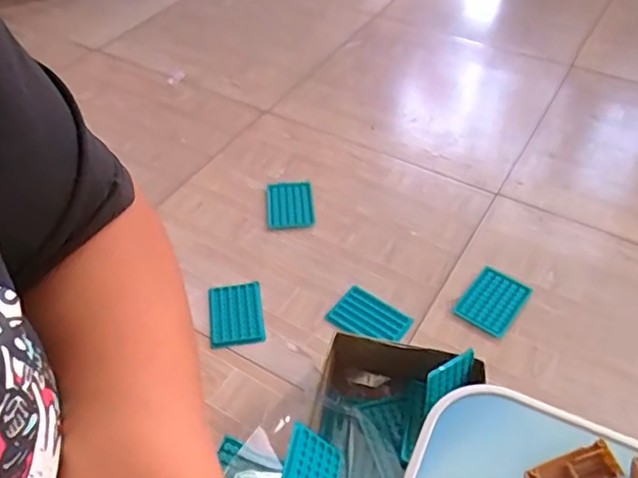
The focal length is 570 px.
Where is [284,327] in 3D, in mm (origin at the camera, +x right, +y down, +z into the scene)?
(-60, 156, 1009)

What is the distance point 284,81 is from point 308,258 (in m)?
0.676

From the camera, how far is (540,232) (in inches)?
45.68

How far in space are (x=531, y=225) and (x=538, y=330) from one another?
0.881 ft

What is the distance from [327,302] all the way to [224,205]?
33.3cm

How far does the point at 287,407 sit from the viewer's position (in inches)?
35.94

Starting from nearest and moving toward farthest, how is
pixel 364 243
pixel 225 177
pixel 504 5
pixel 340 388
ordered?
pixel 340 388 < pixel 364 243 < pixel 225 177 < pixel 504 5

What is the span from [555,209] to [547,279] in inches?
8.74

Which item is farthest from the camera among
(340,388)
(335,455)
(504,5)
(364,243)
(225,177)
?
(504,5)

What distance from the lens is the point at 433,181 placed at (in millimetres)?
1264

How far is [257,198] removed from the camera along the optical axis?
3.990 ft

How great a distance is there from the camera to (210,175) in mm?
1289

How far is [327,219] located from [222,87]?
60.7 centimetres

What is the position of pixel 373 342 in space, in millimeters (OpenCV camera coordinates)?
(79, 151, 839)

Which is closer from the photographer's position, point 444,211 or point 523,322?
point 523,322

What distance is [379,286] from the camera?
106.7cm

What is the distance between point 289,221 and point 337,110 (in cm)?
40.2

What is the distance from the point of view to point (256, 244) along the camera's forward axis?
1145 mm

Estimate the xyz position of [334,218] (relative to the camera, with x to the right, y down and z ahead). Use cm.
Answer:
(3.3, -4.2, 117.8)

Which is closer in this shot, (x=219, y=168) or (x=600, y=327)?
(x=600, y=327)

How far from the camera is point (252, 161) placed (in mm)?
1322

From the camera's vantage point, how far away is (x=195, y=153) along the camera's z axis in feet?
4.420
